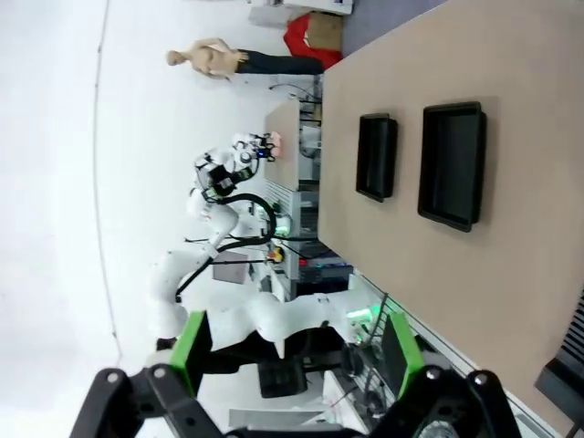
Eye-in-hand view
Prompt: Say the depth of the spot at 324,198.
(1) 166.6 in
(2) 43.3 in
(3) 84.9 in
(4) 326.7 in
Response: 2

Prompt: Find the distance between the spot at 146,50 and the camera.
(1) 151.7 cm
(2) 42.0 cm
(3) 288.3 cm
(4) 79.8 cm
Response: 3

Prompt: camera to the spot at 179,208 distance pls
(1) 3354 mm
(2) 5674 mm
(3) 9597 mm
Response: 1

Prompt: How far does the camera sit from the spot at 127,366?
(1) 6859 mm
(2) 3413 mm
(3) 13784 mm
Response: 2

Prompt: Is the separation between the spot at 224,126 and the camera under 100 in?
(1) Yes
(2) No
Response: 2

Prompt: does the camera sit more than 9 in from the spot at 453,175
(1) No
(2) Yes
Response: 2

